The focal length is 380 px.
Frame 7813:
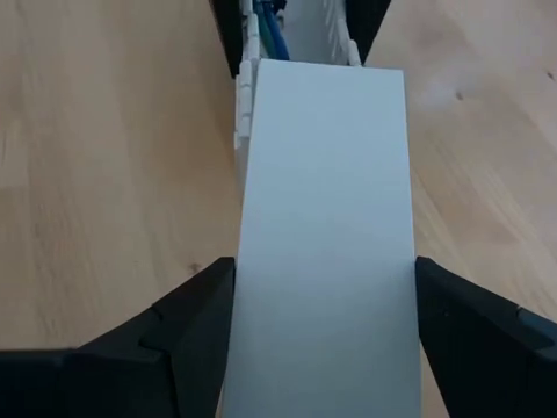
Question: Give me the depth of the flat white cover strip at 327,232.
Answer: Estimated at 11.2cm.

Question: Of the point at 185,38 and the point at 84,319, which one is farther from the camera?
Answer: The point at 185,38, it's more distant.

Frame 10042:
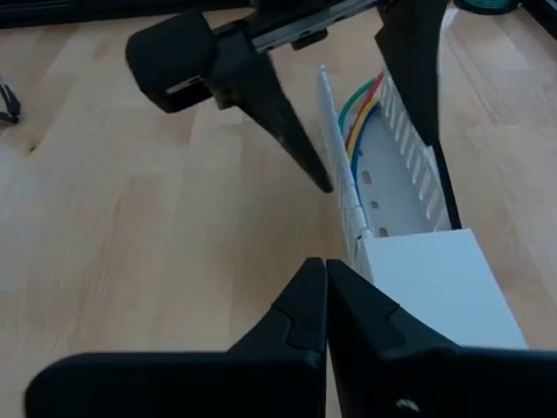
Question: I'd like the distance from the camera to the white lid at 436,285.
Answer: Maybe 15.3cm.

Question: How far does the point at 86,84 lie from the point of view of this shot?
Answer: Its depth is about 38.2cm.

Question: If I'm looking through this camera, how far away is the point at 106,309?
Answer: Close to 21.8cm.

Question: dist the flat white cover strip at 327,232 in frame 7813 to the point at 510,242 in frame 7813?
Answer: I'd say 12.3cm.

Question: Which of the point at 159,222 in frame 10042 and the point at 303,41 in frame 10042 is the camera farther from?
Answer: The more distant is the point at 159,222 in frame 10042.

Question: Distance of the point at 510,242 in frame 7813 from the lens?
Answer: It's about 18.3cm away.

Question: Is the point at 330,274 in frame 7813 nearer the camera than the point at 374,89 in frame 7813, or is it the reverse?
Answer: Looks like the point at 330,274 in frame 7813.

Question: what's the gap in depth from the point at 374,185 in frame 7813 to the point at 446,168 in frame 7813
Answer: Something like 8.3cm.

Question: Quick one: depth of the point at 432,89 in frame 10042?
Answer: I'd estimate 19.5cm.

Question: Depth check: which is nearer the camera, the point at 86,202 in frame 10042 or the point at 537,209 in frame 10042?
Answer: Looks like the point at 537,209 in frame 10042.

